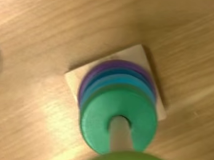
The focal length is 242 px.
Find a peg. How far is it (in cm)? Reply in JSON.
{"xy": [120, 134], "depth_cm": 14.5}
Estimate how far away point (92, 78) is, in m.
0.212
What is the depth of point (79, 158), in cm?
29.2
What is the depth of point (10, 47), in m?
0.250
